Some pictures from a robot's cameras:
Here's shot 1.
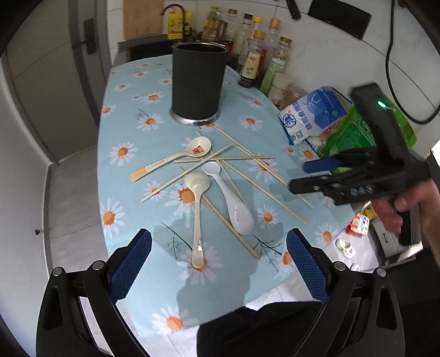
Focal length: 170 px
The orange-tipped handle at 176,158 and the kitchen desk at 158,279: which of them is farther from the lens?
the orange-tipped handle
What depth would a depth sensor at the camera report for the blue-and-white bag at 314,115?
34.3 cm
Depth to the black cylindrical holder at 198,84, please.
27.4 cm
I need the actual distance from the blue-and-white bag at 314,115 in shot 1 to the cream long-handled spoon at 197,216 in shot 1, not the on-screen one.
34.9 cm
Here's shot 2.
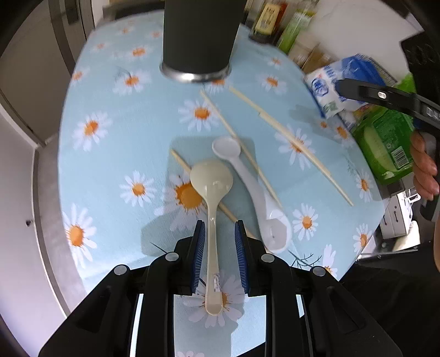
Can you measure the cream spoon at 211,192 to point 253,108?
14.0 cm
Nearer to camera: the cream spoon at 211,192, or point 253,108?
the cream spoon at 211,192
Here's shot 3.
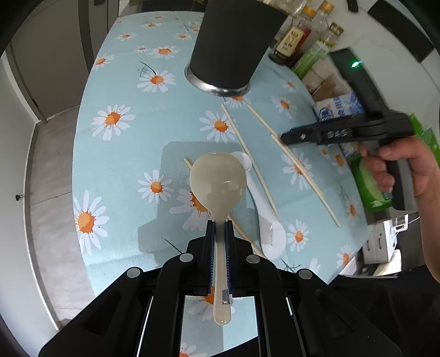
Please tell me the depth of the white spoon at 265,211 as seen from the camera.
18.0 cm
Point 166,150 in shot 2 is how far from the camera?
17.3 cm
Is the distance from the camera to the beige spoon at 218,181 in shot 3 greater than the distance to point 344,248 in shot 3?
no
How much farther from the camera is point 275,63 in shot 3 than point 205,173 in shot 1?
6.2 cm
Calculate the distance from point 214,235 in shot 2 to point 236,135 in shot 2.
11.7 cm
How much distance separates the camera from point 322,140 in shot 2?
22.7 cm
